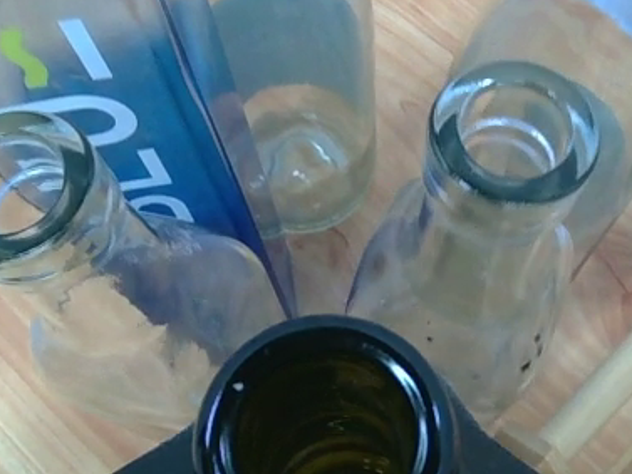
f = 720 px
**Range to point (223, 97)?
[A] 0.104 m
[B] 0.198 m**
B

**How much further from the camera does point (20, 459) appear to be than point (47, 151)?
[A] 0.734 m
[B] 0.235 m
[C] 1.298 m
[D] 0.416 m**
B

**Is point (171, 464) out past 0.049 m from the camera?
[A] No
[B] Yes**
B

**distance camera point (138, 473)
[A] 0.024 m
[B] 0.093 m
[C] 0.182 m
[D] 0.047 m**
B

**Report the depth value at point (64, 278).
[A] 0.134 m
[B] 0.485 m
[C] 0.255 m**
A

